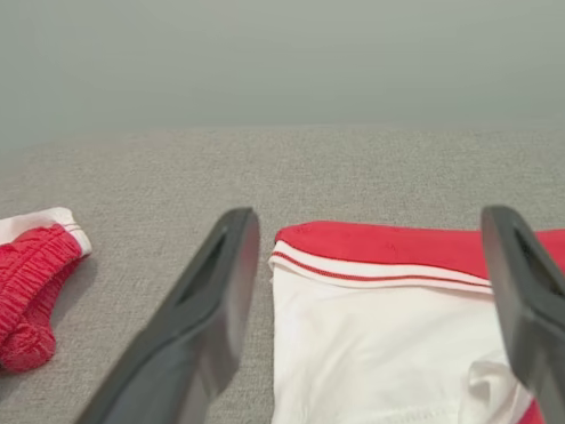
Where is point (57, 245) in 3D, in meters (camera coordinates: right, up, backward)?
(-0.111, -0.016, -0.308)

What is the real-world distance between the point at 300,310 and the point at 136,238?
0.135m

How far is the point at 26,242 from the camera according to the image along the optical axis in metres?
0.301

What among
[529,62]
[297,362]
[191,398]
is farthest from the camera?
[529,62]

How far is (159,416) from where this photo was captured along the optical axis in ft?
0.239

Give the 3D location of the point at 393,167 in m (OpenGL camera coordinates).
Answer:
(0.081, 0.032, -0.403)

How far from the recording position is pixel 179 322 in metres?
0.083

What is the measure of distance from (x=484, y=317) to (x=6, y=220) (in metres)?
0.295

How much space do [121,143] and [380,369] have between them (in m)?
0.356

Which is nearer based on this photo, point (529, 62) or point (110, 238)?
point (110, 238)

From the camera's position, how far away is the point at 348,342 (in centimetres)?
24.1

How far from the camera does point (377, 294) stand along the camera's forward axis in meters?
0.264

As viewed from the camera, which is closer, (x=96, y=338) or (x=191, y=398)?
(x=191, y=398)

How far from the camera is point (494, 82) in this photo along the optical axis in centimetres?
72.8

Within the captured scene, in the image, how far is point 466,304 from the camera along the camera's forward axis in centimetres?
24.5

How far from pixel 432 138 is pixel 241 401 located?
0.907 ft

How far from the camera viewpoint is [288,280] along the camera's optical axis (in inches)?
11.06

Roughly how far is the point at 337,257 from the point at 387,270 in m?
0.028

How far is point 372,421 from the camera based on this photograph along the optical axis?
0.204 m

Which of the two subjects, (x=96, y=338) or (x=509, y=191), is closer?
(x=96, y=338)

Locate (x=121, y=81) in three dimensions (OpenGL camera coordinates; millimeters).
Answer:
(-214, 178, -802)

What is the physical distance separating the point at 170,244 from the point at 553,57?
1.962 feet

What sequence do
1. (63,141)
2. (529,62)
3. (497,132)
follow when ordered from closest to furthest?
(497,132), (63,141), (529,62)
